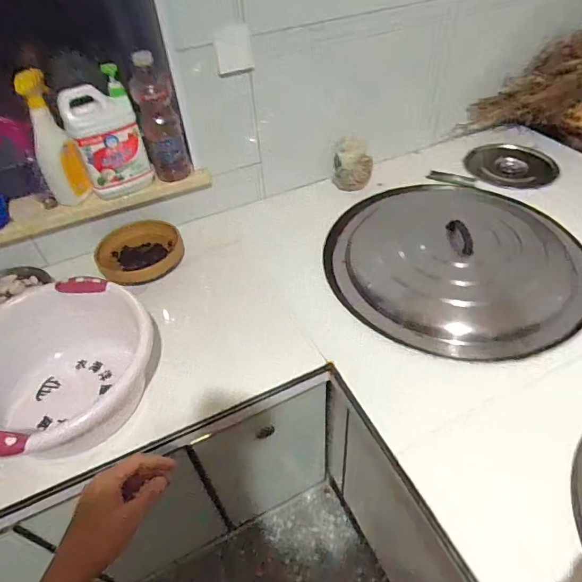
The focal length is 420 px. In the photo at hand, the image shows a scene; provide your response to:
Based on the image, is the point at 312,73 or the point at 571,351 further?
the point at 312,73

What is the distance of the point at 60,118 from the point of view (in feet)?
2.978

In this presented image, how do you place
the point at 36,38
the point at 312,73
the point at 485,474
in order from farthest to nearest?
the point at 312,73
the point at 36,38
the point at 485,474

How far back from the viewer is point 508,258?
37.14 inches

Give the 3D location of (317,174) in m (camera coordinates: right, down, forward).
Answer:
(0.083, -0.370, 1.345)

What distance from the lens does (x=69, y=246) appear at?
114.8 centimetres

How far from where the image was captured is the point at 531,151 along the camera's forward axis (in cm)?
130.8

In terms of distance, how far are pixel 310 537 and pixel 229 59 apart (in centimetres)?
135.5

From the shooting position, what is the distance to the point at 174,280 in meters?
1.009

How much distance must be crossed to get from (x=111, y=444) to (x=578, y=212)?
1.230 metres

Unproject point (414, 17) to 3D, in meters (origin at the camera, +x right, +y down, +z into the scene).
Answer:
(0.353, -0.779, 1.206)

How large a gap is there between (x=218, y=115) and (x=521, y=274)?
798 mm

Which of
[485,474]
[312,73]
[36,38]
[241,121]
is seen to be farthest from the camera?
[312,73]

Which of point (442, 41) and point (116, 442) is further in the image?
point (442, 41)

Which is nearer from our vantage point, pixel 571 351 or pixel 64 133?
pixel 571 351

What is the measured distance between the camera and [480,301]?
0.940 m

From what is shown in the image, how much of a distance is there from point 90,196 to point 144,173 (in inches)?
5.61

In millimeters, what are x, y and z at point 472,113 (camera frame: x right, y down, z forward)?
(578, -563, 1346)

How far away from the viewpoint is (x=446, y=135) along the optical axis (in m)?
1.385

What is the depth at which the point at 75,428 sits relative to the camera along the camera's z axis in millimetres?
636

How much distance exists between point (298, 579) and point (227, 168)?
1200 millimetres

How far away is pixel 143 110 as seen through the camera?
939 mm

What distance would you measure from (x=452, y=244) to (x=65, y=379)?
0.873m
